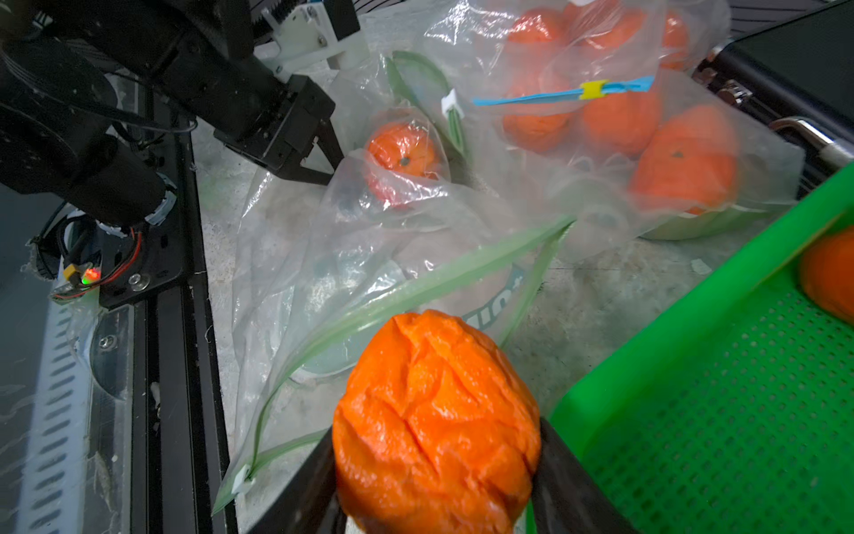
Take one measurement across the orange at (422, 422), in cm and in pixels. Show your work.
Real size ~ 5.4 cm
Edges: (333, 422), (538, 422)
Size in the image = 538 - 333 = 205 px
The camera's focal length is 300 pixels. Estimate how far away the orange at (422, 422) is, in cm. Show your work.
Distance = focal length * real size / size in the image = 300 * 5.4 / 205 = 7.9 cm
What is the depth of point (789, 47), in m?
0.310
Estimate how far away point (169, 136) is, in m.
0.348
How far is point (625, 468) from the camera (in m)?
0.196
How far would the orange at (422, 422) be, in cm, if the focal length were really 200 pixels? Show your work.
Distance = focal length * real size / size in the image = 200 * 5.4 / 205 = 5.3 cm
